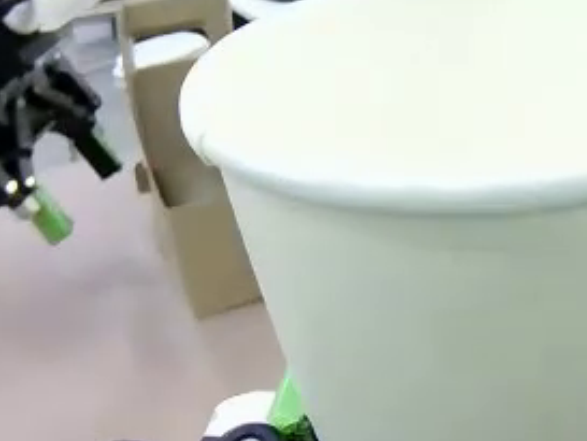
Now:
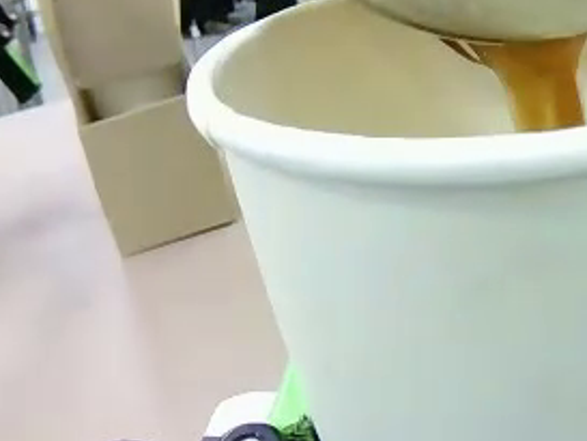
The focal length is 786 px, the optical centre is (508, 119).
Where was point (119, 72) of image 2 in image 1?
[184, 154]
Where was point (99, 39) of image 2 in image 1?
[170, 126]
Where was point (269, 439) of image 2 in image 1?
on the gripper
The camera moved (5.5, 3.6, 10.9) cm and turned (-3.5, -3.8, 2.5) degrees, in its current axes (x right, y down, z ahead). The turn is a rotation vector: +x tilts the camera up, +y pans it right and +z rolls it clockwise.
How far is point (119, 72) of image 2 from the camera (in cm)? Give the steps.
Match in image 1: (184, 154)
Lens distortion: too large to triangulate
Depth ≈ 51.8 cm
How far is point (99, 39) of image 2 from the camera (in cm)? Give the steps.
Match in image 1: (170, 126)
Lens distortion: too large to triangulate
Depth ≈ 49.8 cm
